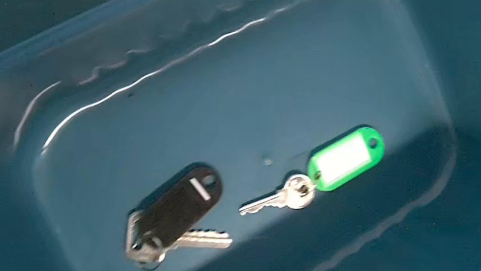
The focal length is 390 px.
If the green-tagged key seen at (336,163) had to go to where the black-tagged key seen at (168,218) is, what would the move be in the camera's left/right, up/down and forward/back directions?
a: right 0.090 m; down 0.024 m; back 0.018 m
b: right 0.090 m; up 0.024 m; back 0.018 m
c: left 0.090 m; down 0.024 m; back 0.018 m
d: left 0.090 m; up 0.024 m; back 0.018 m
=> c
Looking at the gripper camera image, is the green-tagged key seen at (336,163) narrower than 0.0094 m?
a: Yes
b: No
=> b
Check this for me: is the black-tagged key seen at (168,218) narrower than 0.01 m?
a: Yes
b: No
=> b
